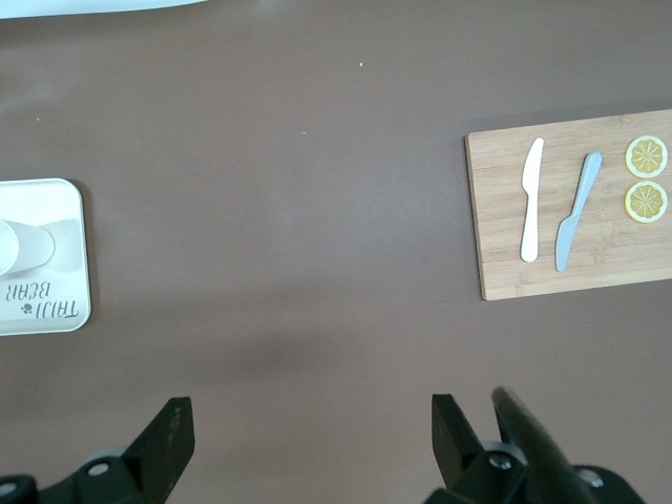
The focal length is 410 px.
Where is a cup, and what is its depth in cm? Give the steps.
Location: (26, 246)
Edge pixels: (27, 225), (27, 269)
Size in pixels = 269 - 225 = 44 px
True size: about 5.8 cm
Depth = focal length * true size / size in pixels = 410 * 5.8 / 44 = 54.0 cm
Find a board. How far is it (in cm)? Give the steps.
Location: (616, 251)
Edge pixels: (567, 122), (586, 288)
Size in pixels = sqrt((586 - 567)^2 + (288 - 122)^2) = 167 px
True size: about 23.7 cm
Depth = focal length * true size / size in pixels = 410 * 23.7 / 167 = 58.2 cm
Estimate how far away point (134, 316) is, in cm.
58.8
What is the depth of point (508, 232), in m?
0.573
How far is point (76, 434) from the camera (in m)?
0.593
